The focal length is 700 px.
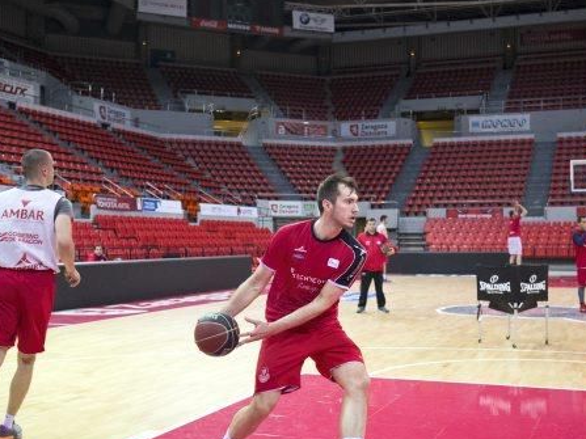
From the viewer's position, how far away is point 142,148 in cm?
3322

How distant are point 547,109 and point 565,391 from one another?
3229 centimetres

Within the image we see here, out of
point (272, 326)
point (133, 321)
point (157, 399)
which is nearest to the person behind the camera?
point (272, 326)

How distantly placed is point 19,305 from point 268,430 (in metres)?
2.01

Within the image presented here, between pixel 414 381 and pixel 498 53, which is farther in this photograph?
pixel 498 53

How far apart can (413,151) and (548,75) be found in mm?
9038

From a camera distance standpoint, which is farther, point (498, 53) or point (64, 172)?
point (498, 53)

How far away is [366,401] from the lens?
3.91m

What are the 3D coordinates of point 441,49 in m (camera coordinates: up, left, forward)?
(10.33, -9.00, 42.15)

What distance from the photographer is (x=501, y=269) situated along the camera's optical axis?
9.38 meters

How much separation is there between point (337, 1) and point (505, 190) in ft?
46.7

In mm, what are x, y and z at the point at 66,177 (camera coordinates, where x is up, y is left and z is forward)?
(1483, 8008, 24932)

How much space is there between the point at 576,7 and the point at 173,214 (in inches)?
1024

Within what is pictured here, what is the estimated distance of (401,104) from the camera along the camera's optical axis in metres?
39.6

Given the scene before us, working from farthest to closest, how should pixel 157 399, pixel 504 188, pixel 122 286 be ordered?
pixel 504 188
pixel 122 286
pixel 157 399

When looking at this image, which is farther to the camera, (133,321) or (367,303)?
(367,303)

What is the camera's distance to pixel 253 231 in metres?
28.2

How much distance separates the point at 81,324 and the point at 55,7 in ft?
98.3

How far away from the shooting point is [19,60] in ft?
108

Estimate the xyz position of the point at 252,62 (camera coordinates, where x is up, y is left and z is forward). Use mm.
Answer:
(9593, 2460, 42694)

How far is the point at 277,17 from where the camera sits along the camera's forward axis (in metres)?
33.6

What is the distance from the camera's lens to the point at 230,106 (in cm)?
3903

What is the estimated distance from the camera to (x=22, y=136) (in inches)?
1025
